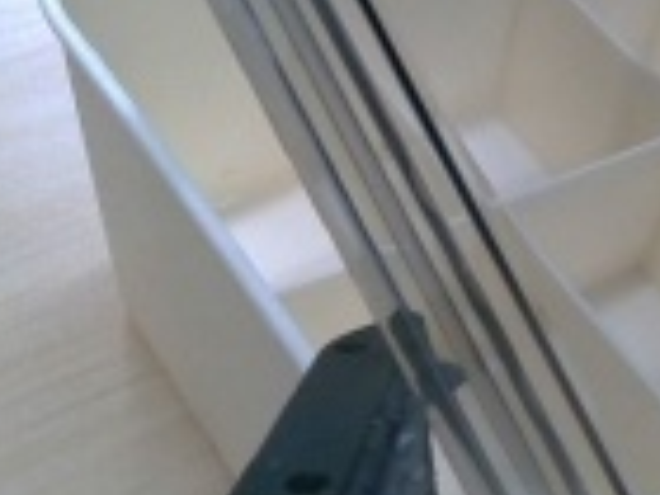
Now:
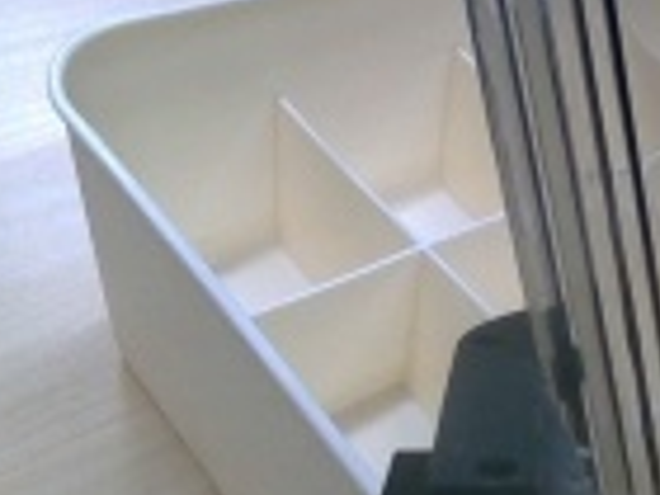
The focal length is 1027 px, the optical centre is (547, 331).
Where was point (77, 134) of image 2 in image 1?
[71, 49]
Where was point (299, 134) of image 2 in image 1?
hidden
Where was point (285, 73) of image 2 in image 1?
out of view
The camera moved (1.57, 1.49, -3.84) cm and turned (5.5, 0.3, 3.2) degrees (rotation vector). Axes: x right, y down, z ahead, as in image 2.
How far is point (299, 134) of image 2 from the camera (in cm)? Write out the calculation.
Match in image 1: hidden, so can't triangulate
Depth by eye ≈ 25.4 cm
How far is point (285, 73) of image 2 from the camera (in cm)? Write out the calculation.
Match in image 1: out of view, so can't triangulate
Depth by eye ≈ 25.4 cm
